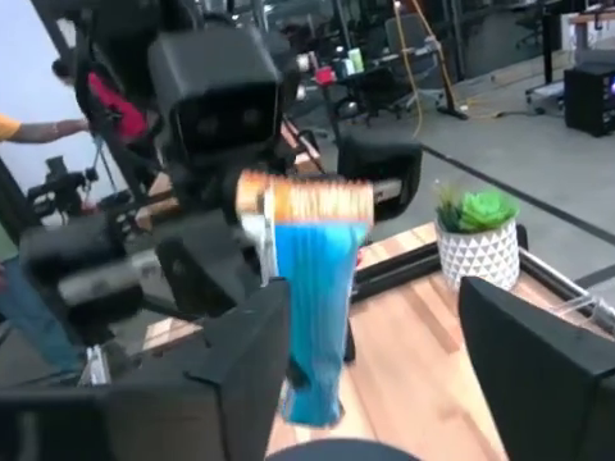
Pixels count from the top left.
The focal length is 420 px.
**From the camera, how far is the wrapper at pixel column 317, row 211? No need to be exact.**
12 cm

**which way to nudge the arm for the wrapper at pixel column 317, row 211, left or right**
left

